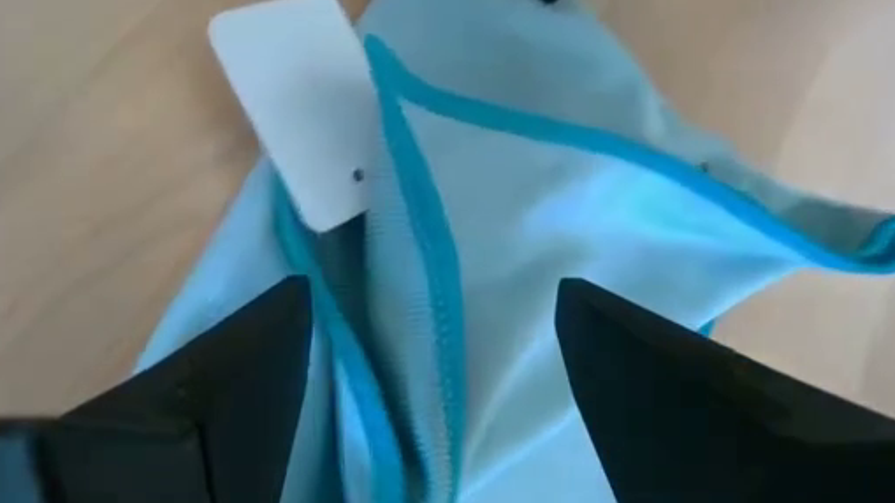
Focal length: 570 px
(1) How far sideways, vertically and forward or back is the small white label at 287,44 from the tool tip? Report lengths in cm. Tell me briefly.
Solution: Move the gripper 2.9 centimetres left, 4.7 centimetres up and 3.7 centimetres forward.
(2) How far sideways, vertically and forward or back is the cloth at 544,176 from the tool tip? Report lengths in cm. Tell me briefly.
Solution: Move the gripper 3.6 centimetres right, 1.1 centimetres up and 5.2 centimetres forward.
